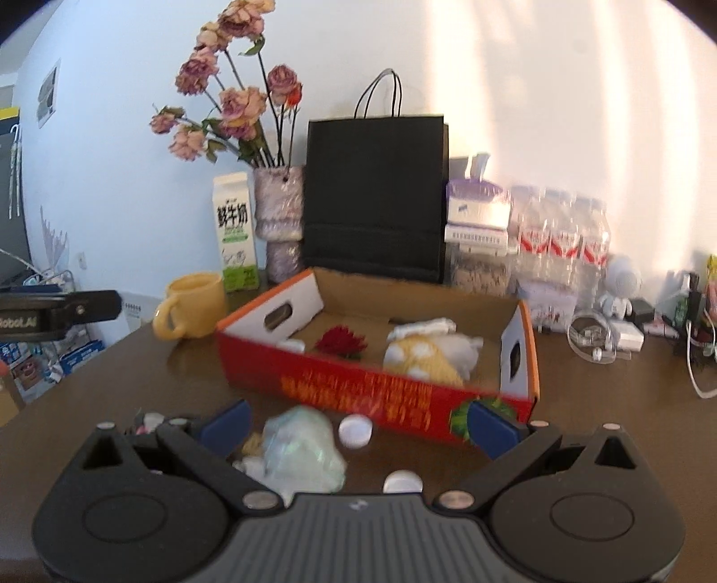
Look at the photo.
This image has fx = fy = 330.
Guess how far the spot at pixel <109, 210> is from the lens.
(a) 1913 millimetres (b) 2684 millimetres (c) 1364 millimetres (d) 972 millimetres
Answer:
(d)
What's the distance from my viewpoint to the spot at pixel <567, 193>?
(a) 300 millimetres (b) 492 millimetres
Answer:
(b)
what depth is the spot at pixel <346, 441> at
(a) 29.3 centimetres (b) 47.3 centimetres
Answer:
(a)
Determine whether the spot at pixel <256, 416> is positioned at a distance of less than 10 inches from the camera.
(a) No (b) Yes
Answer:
(a)
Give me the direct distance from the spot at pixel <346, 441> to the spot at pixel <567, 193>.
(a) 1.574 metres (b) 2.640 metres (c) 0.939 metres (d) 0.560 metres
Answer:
(d)
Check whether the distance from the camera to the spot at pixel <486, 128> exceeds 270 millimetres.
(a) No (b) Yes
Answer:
(b)
